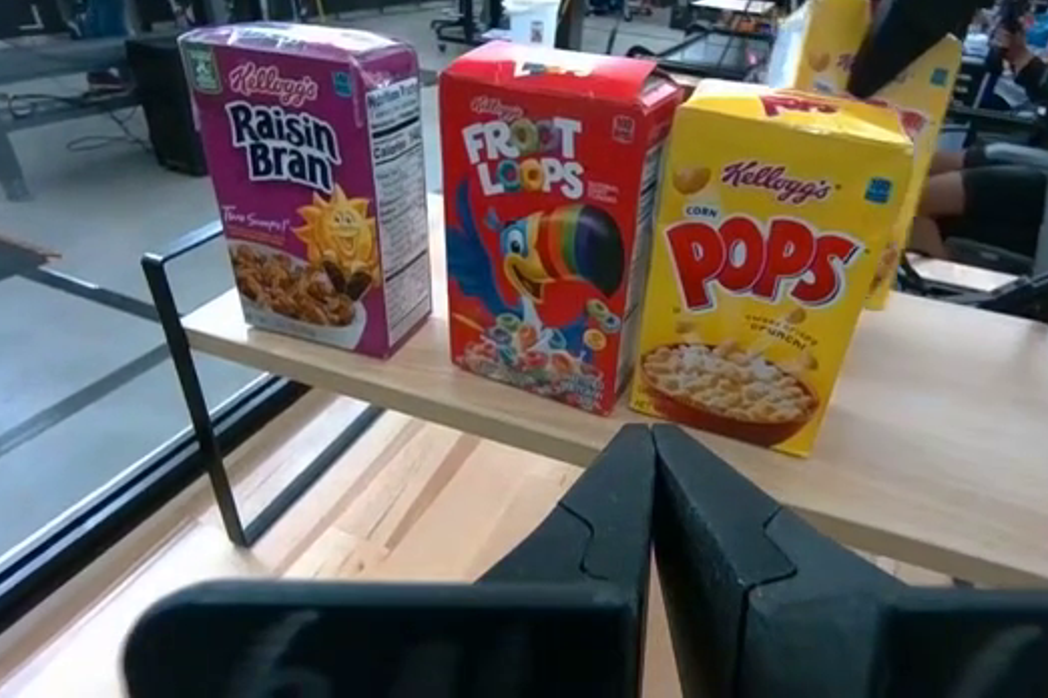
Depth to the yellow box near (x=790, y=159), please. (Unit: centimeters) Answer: 19.7
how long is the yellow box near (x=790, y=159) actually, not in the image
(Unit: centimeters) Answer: 12.2
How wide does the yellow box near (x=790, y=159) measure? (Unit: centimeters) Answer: 7.1
